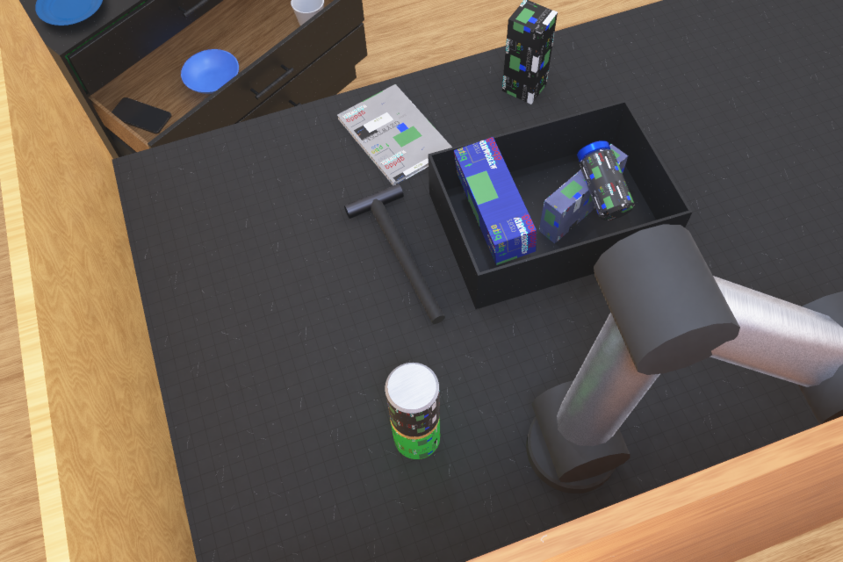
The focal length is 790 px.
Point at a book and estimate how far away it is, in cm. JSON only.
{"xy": [393, 133], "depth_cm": 156.0}
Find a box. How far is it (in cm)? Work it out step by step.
Location: (529, 50)
Edge pixels: (506, 48), (550, 55)
Size in the image = √((550 − 506)² + (55 − 48)²) = 45 px
Actual size ≈ 8.4 cm
Distance from the camera = focal length × actual size ÷ size in the image = 790 × 8.4 ÷ 45 = 147.5 cm
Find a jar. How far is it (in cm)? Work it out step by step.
Location: (605, 181)
Edge pixels: (590, 144), (619, 217)
Size in the image = √((619 − 590)² + (217 − 144)²) = 79 px
Actual size ≈ 13.3 cm
Distance from the camera = focal length × actual size ÷ size in the image = 790 × 13.3 ÷ 79 = 133.0 cm
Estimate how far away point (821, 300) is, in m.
0.881
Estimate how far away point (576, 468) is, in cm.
111.7
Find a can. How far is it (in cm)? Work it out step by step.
Location: (413, 399)
Edge pixels: (388, 401), (438, 398)
Size in the image = √((438 − 388)² + (401 − 398)²) = 50 px
Actual size ≈ 6.9 cm
Distance from the camera = focal length × actual size ÷ size in the image = 790 × 6.9 ÷ 50 = 109.0 cm
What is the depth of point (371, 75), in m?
2.618
